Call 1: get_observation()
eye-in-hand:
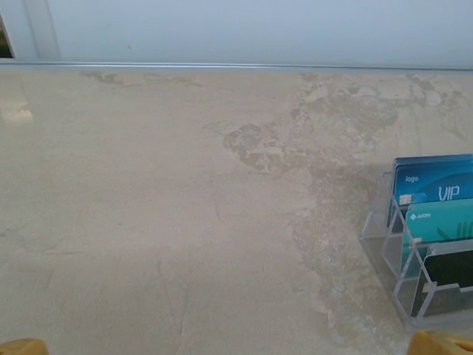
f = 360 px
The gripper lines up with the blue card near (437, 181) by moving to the right.
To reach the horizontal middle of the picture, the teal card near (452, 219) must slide left.
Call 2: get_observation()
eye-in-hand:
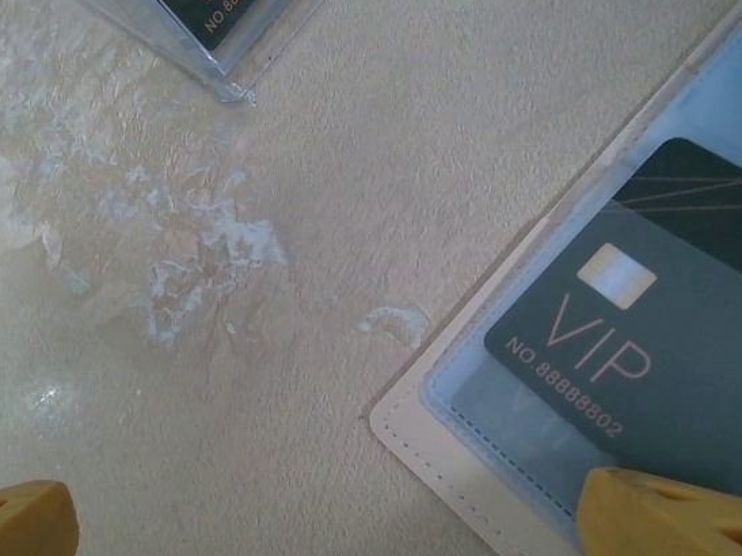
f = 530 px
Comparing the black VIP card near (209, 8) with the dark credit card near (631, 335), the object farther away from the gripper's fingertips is the black VIP card.
